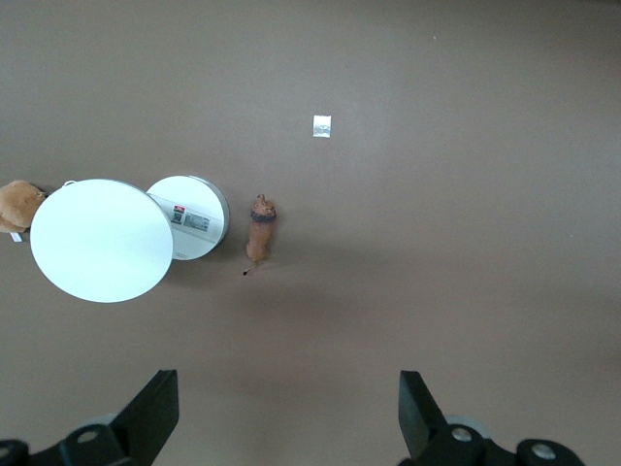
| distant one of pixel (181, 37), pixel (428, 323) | Pixel (428, 323) |
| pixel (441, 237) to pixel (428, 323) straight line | 13.9cm |
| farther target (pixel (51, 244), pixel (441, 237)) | Pixel (441, 237) |
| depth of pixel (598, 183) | 55.7cm |
